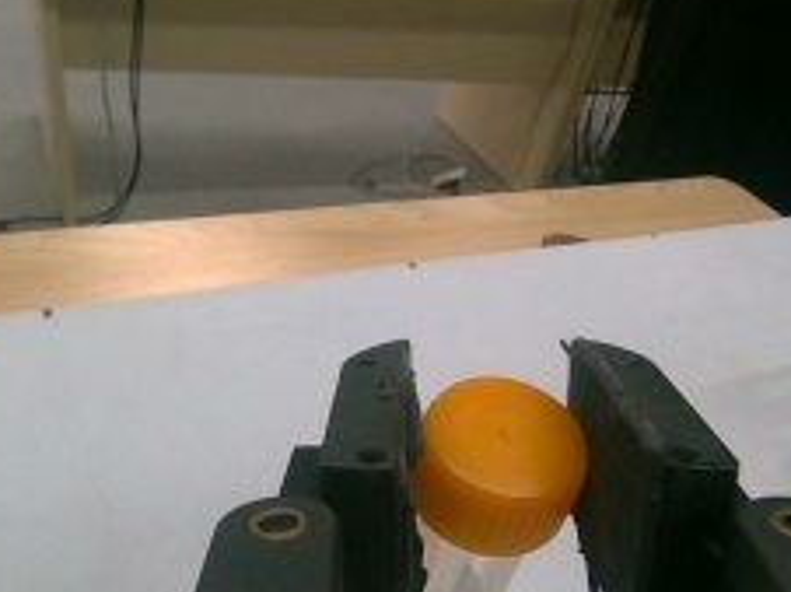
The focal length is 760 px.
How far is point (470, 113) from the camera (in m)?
2.15
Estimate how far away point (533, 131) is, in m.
1.83
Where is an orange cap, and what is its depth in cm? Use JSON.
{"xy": [502, 464], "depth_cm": 9.7}
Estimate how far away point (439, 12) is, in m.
1.52
